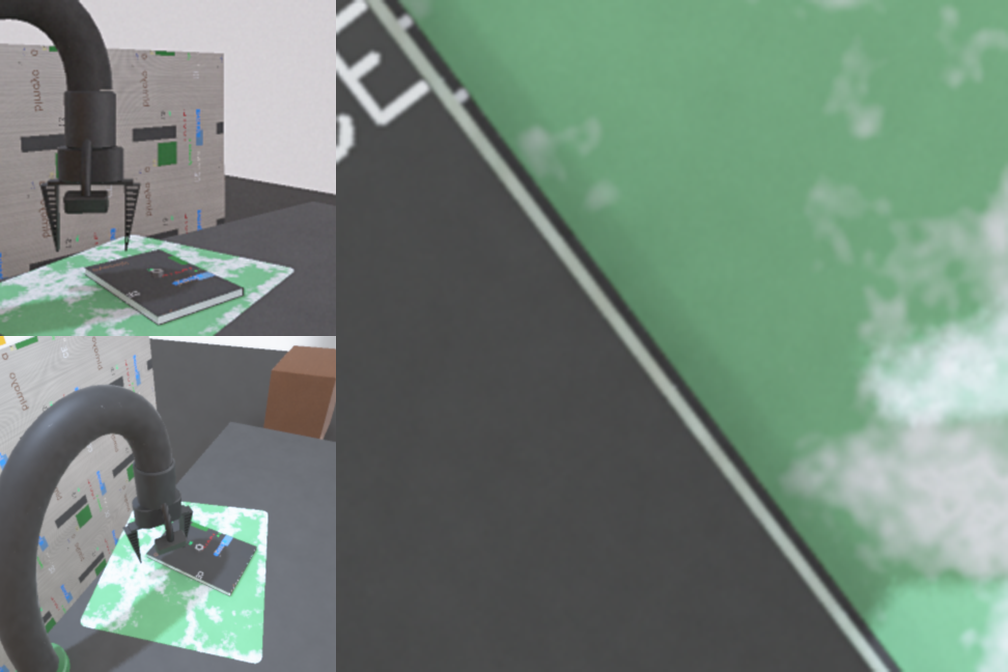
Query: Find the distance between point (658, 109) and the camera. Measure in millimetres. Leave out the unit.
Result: 126
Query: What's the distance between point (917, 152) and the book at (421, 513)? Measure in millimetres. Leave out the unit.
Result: 77
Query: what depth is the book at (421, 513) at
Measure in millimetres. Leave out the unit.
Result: 127
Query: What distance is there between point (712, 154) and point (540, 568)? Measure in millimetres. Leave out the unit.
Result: 56
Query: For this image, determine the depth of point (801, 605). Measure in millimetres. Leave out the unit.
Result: 120
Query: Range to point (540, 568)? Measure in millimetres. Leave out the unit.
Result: 126
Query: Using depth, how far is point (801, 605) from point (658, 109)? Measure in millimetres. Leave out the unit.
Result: 65
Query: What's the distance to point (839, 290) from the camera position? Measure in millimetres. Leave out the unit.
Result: 125
